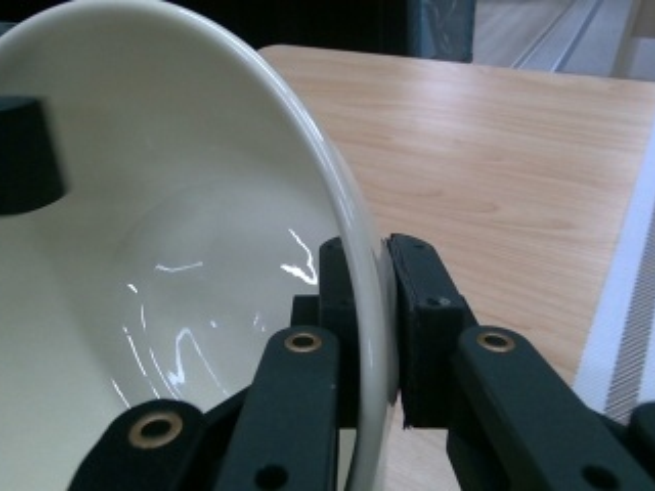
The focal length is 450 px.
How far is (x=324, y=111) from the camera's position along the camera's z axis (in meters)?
0.461

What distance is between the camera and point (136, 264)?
0.169 metres

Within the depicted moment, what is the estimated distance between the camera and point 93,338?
6.64 inches

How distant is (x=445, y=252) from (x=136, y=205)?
19.0 cm

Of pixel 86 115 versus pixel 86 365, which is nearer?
pixel 86 115

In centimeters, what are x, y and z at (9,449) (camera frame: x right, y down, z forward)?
(-10.2, 6.5, 14.4)

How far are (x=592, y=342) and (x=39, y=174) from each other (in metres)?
0.242

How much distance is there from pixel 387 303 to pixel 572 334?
7.51 inches

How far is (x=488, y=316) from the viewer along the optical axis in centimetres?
24.3

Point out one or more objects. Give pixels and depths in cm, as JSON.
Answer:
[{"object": "wooden table", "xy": [477, 144], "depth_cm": 37.5}]

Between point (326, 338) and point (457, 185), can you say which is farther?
point (457, 185)

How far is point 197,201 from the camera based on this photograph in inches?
6.36

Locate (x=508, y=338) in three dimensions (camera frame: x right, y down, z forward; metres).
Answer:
(0.029, 0.015, 0.070)

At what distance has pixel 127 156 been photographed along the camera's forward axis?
0.484ft

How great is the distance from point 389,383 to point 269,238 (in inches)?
3.39

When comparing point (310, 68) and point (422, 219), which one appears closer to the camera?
point (422, 219)

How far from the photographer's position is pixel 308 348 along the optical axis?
2.68 inches

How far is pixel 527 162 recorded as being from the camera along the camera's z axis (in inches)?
13.64
